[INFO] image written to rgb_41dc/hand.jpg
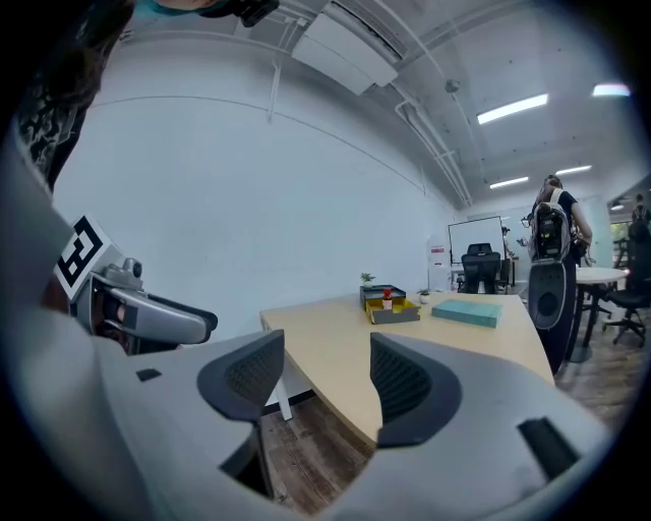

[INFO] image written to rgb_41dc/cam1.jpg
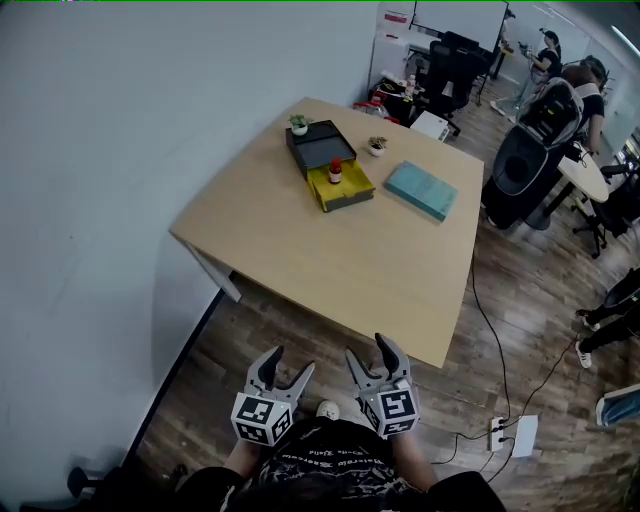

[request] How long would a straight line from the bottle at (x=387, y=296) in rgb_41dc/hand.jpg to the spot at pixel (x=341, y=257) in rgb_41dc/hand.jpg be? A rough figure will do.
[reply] Looks like 2 ft.
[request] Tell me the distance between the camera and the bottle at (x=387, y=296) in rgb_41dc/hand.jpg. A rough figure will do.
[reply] The bottle at (x=387, y=296) in rgb_41dc/hand.jpg sits about 2 ft away.
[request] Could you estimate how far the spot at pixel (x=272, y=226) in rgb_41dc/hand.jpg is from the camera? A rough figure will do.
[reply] Its depth is about 3 ft.
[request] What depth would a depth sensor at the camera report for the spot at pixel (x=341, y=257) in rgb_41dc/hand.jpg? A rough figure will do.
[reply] Close to 4 ft.
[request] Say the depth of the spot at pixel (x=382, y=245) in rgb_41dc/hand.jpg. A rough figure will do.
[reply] Depth: 5 ft.
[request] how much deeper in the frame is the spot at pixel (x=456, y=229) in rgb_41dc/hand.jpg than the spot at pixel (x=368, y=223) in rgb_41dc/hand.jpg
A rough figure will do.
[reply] Around 5 ft deeper.
